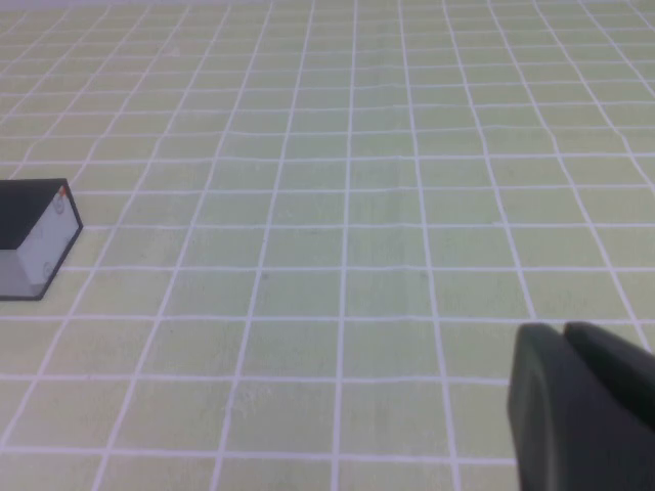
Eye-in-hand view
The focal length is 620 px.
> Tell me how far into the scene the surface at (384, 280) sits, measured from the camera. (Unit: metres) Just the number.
0.339
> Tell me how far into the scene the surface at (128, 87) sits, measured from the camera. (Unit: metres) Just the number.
0.542
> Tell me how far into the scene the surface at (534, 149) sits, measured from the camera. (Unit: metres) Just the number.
0.429
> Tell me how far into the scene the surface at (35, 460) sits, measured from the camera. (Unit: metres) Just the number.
0.269
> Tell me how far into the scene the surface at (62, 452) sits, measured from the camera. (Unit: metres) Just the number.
0.271
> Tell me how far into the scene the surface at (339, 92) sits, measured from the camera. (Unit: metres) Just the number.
0.512
